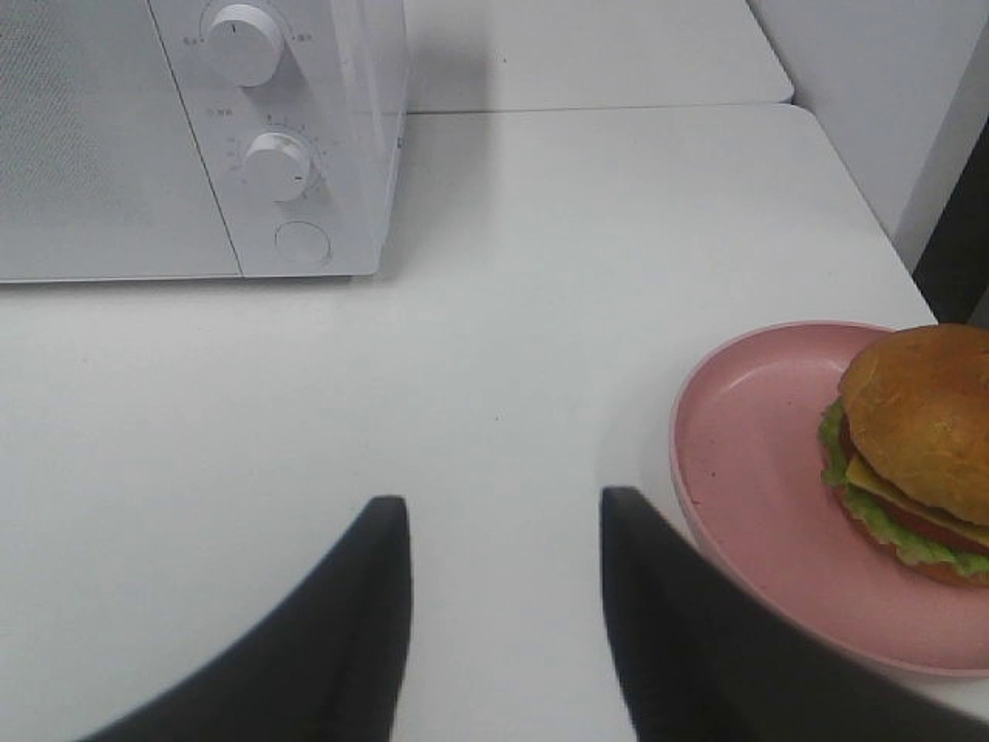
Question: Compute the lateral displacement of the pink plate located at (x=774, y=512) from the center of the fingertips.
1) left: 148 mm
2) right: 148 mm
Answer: 2

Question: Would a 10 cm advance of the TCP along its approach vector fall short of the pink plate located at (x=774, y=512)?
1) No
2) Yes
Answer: 2

